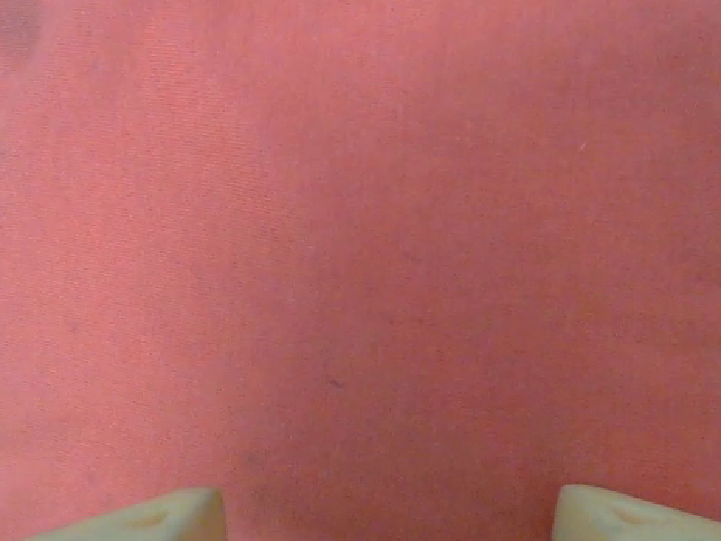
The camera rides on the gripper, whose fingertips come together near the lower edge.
Given the gripper's current pointing direction, how far ahead of the fingertips is the orange cloth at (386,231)? about 0.028 m
How much should the claw move across and up or down to aim at the orange cloth? 0.001 m left, then 0.036 m up
